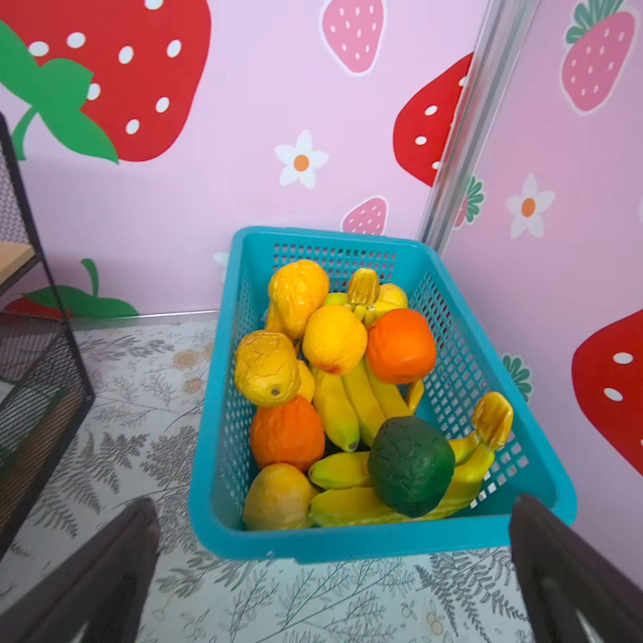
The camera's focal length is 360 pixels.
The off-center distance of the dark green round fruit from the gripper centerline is 0.060 m to the right.
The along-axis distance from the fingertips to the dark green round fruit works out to 0.129 m.
